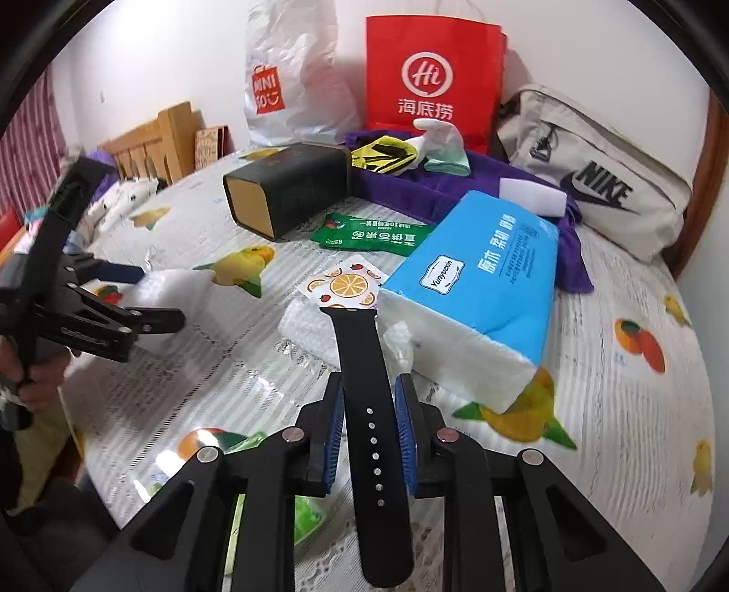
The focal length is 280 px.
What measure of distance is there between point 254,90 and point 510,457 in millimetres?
620

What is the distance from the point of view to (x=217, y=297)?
0.663 ft

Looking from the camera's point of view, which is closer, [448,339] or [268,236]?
[448,339]

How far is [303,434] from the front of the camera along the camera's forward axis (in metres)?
0.08

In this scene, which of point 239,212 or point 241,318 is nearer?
point 241,318

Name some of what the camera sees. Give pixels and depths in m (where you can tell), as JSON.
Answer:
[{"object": "fruit-print tablecloth", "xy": [615, 410]}, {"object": "blue tissue pack", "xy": [483, 292], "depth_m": 0.131}, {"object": "black watch strap", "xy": [365, 387], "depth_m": 0.120}]

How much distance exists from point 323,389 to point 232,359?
0.07 meters

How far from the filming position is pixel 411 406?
0.09m

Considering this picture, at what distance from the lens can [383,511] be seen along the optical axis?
77mm

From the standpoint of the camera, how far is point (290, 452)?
0.229ft

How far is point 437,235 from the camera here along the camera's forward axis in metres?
0.17

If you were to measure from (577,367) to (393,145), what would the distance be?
1.123 feet

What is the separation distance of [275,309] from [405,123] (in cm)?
41.6

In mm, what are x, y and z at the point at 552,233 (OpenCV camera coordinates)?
(140, -59, 177)

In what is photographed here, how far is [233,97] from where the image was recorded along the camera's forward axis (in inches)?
23.43

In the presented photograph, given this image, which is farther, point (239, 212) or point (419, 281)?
point (239, 212)

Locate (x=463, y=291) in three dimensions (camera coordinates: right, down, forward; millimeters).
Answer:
(45, -9, 131)

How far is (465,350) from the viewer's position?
12.7 cm
